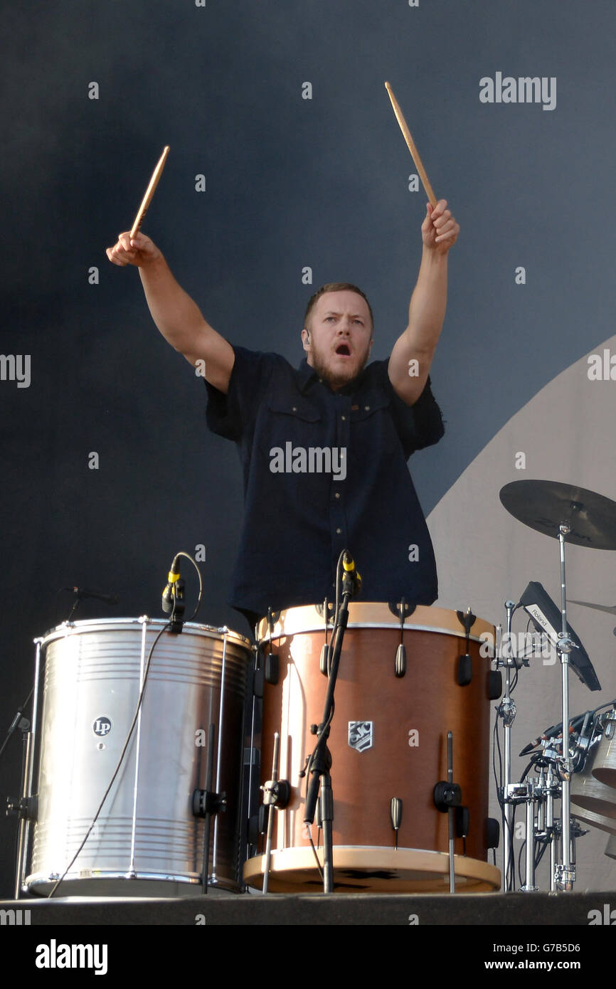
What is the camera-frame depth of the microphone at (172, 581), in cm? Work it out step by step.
Opposite edges: (178, 554), (165, 613)
Actual size across the line of sight: about 14.8 cm
Size in pixels = sqrt((178 - 165)^2 + (613 - 554)^2) = 60 px
Focal length: about 2540 px
Depth = focal length * actual size / size in pixels = 2540 * 14.8 / 60 = 626.5 cm
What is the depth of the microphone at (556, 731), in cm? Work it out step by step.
Opposite edges: (519, 755), (593, 725)
Actual size across the line of sight: about 26.1 cm
Size in pixels = sqrt((593 - 519)^2 + (755 - 725)^2) = 80 px
Depth = focal length * actual size / size in pixels = 2540 * 26.1 / 80 = 828.7 cm
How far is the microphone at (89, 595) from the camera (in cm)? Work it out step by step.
Opposite edges: (61, 592), (116, 599)
Actual size across the line of sight: about 18.2 cm
Size in pixels = sqrt((116 - 61)^2 + (599 - 592)^2) = 55 px
Depth = focal length * actual size / size in pixels = 2540 * 18.2 / 55 = 840.5 cm
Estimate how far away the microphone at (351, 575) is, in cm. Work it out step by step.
Opposite edges: (342, 554), (358, 593)
Actual size across the line of sight: about 9.8 cm
Size in pixels = sqrt((358 - 342)^2 + (593 - 554)^2) = 42 px
Depth = focal length * actual size / size in pixels = 2540 * 9.8 / 42 = 592.7 cm
